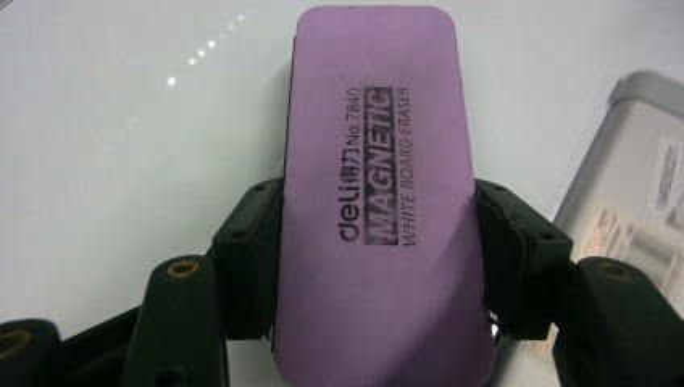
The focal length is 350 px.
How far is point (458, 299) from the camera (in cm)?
7.8
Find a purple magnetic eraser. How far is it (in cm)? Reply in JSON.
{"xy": [381, 316], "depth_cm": 7.6}
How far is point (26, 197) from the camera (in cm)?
12.5
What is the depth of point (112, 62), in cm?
14.5
